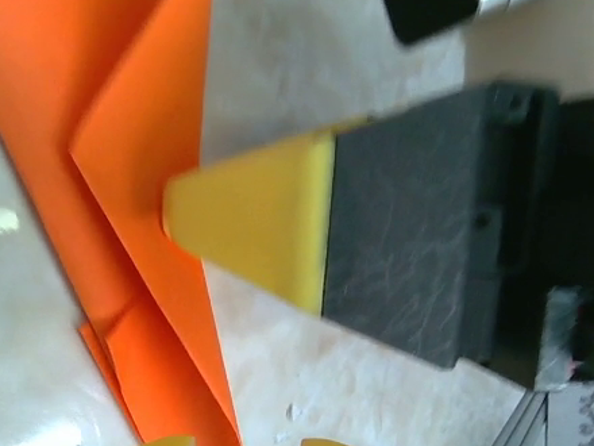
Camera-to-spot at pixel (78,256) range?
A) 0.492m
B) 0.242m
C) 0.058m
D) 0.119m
D)
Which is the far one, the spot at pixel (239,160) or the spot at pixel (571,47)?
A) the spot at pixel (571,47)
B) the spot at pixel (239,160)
A)
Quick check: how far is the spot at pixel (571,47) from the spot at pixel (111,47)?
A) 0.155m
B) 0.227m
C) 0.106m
C)
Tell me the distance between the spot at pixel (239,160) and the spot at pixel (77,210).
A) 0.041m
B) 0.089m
A)
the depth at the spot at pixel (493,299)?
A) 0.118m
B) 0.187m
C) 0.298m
A)
